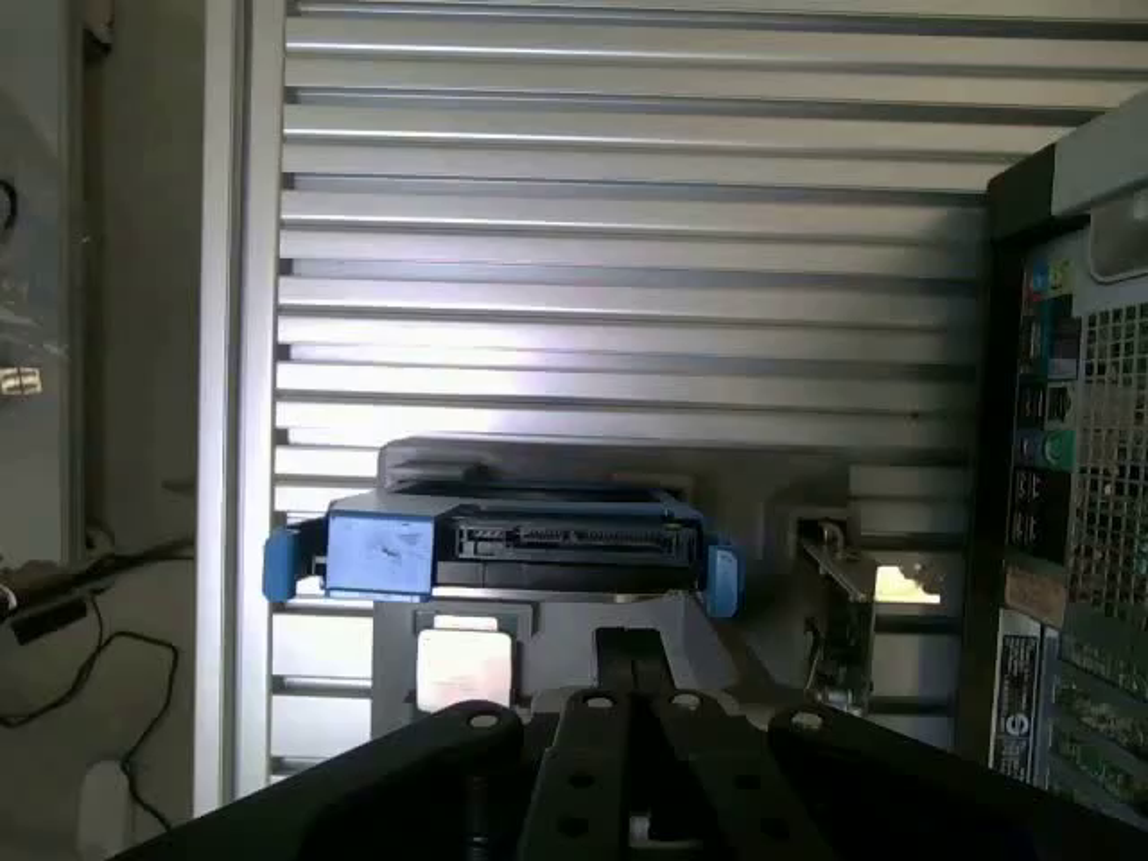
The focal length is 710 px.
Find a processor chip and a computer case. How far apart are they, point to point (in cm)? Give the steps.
Processor chip: pixel (461, 660), depth ≈ 31.4 cm
Computer case: pixel (1077, 539), depth ≈ 26.3 cm
Gap across the image ≈ 24.7 cm
Depth gap = 31.4 − 26.3 = 5.1 cm
Distance = √(gap across the image² + depth gap²) = √(24.7² + 5.1²) = 25.2 cm
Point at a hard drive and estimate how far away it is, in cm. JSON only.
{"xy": [537, 539], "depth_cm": 17.7}
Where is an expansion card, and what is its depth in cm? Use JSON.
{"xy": [840, 592], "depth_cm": 26.3}
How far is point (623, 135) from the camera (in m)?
0.325
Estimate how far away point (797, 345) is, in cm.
32.5
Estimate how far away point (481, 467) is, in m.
0.328
